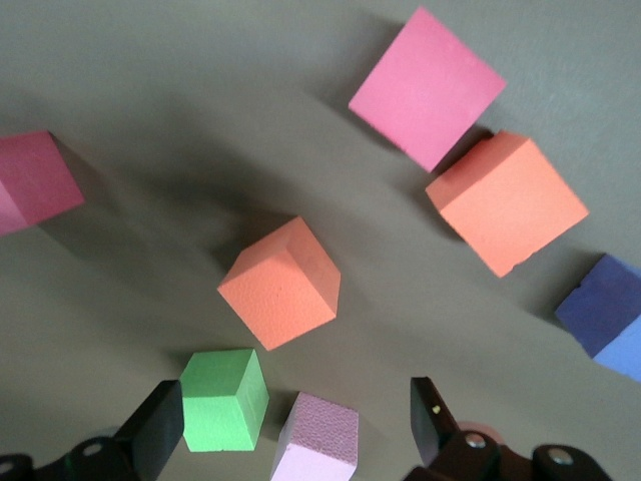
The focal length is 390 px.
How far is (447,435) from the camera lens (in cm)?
11.3

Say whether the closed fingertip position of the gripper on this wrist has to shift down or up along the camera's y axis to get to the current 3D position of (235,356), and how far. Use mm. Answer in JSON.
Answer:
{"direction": "down", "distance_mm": 42}

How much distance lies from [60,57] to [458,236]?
12.27 inches

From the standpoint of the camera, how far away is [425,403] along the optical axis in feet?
0.416

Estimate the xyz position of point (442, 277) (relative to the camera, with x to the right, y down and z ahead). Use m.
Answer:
(0.094, 0.028, 0.306)

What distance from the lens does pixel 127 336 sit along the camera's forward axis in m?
0.360

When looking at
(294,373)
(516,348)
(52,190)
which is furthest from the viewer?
(294,373)

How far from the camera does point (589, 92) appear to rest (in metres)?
0.247

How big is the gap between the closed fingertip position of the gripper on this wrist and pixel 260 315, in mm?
103

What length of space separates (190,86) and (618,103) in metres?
0.284

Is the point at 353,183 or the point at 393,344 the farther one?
the point at 393,344

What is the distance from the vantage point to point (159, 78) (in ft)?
0.876

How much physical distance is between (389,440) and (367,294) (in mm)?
164

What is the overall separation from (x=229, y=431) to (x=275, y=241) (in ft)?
0.539

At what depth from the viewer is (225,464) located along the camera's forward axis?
1.356 ft

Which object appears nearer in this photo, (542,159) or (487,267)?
(542,159)

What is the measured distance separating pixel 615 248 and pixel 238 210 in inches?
11.19

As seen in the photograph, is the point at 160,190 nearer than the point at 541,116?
No

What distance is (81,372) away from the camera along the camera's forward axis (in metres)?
0.383

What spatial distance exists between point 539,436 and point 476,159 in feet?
0.909

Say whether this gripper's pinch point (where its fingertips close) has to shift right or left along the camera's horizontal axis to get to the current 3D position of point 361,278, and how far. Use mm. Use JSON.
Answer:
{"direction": "right", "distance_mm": 42}

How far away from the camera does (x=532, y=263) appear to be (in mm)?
295

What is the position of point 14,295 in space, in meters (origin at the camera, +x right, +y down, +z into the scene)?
(-0.284, 0.049, 0.353)

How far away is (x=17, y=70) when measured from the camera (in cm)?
27.3

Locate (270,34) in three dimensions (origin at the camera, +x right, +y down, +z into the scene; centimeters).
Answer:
(-3.4, -13.6, 25.2)

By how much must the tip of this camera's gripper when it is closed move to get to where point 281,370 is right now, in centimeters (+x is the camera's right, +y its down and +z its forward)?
(-2.7, 5.9, 19.4)

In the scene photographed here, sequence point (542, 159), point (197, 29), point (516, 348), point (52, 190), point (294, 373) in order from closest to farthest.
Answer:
point (542, 159) < point (197, 29) < point (52, 190) < point (516, 348) < point (294, 373)
